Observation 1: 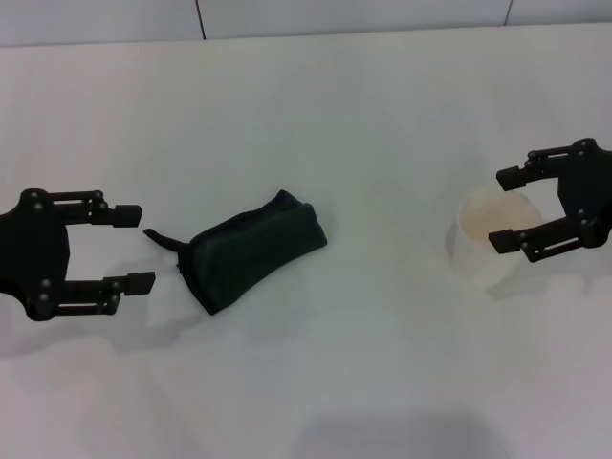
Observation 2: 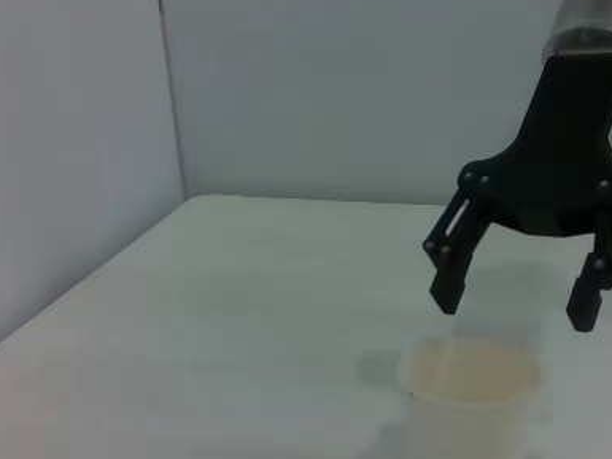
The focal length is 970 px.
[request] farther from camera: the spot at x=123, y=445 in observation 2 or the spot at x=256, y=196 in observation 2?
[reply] the spot at x=256, y=196 in observation 2
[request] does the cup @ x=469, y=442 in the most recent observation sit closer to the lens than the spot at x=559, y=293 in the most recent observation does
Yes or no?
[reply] yes
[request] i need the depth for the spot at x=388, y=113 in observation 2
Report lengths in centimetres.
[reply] ~92.8 cm
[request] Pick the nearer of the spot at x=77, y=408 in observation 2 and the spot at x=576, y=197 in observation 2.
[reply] the spot at x=576, y=197 in observation 2
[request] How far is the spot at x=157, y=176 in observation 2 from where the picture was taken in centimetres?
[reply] ~94.5 cm
